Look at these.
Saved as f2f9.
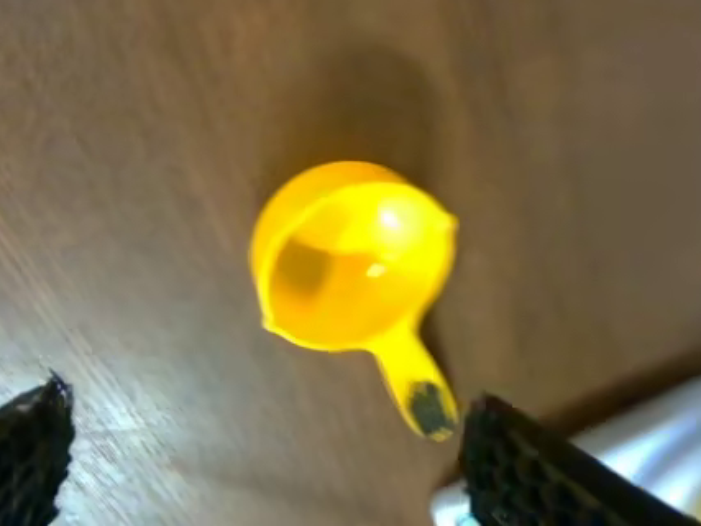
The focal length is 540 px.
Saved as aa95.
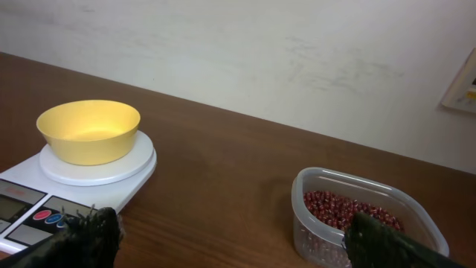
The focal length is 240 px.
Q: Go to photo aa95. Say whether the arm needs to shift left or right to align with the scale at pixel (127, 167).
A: left
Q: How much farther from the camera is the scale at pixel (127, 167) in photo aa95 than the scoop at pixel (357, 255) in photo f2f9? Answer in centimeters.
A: 11.8 cm
